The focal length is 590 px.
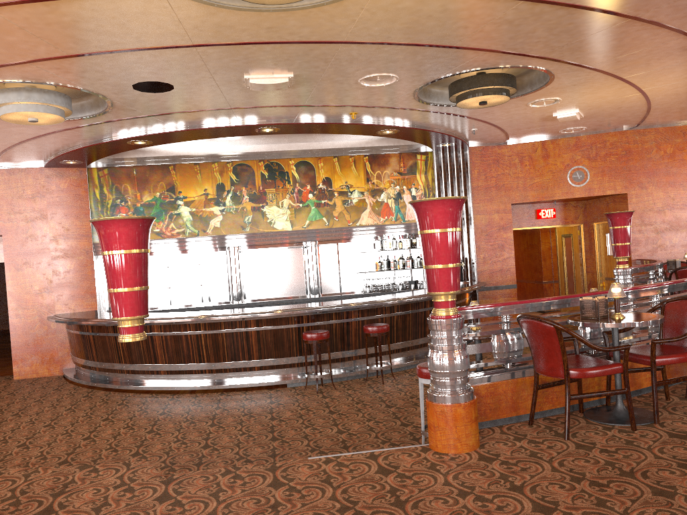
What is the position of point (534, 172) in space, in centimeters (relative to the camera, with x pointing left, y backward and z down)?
(-354, -1104, -173)

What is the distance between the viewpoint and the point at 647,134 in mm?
10483

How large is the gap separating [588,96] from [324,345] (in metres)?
4.90

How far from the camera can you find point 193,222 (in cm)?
1070

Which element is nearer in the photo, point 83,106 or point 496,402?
point 496,402

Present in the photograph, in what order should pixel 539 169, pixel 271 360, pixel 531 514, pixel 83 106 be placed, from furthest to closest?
1. pixel 539 169
2. pixel 271 360
3. pixel 83 106
4. pixel 531 514

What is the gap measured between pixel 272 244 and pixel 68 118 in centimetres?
454

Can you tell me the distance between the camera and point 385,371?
8357mm

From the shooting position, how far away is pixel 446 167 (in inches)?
439

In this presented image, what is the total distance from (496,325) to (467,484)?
2.41m

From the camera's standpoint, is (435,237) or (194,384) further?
(194,384)

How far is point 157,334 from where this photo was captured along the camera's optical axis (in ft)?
26.8

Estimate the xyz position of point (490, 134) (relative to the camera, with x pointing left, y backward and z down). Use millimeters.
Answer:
(-2528, -10258, -2265)

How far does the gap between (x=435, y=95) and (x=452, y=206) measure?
4473 millimetres

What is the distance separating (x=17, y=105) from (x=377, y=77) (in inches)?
150

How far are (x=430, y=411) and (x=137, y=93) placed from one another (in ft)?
15.5

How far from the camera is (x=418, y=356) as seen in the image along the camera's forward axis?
897 cm

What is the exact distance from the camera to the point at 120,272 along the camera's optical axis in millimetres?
3555

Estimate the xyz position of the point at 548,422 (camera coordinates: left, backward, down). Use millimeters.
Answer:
(-1471, -4271, 1128)

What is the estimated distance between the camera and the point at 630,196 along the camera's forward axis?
34.6ft

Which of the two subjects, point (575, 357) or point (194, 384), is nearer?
point (575, 357)

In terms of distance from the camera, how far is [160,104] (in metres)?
6.91

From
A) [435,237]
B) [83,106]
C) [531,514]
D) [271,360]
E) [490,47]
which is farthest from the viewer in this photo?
[271,360]
